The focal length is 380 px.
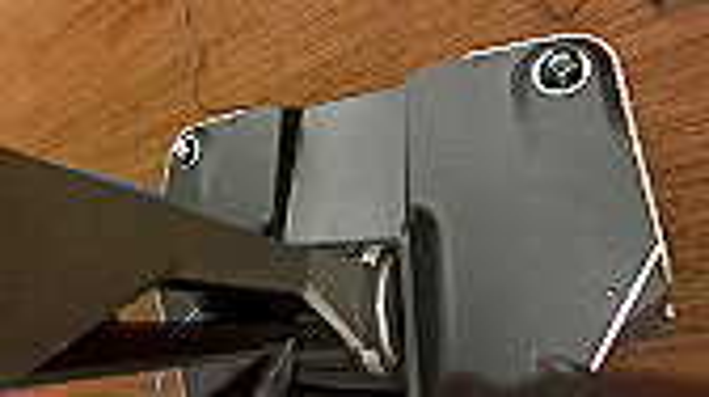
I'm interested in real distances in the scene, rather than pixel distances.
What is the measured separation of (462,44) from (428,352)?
482 mm

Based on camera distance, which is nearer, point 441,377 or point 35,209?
point 35,209

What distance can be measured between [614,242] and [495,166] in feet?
0.43

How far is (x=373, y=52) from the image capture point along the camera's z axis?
0.69 meters

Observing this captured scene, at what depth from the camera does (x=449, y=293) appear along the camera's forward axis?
389 millimetres

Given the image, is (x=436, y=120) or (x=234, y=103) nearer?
(x=436, y=120)

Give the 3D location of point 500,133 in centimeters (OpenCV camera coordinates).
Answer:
(16.3, -7.3, 42.5)

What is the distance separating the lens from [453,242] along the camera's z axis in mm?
405

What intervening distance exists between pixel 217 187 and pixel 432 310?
36.4 cm

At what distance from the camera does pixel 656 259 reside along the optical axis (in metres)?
0.34

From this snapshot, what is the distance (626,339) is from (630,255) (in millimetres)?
84

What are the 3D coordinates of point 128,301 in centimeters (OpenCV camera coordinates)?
(-9.6, 4.4, 16.2)

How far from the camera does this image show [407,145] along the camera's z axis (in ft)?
1.52

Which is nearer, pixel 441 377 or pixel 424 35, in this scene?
pixel 441 377

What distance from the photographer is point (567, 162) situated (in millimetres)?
393

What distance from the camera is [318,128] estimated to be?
0.58 m

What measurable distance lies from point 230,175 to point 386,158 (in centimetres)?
23.7

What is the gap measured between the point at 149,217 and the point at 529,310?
1.118 ft

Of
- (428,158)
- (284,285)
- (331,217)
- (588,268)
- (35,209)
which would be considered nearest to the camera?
(35,209)

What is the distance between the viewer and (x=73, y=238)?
0.466 ft

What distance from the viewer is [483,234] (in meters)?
0.40

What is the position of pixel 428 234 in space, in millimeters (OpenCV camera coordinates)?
(81, 39, 413)

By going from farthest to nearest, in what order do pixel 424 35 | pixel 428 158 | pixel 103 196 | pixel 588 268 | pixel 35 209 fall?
pixel 424 35, pixel 428 158, pixel 588 268, pixel 103 196, pixel 35 209
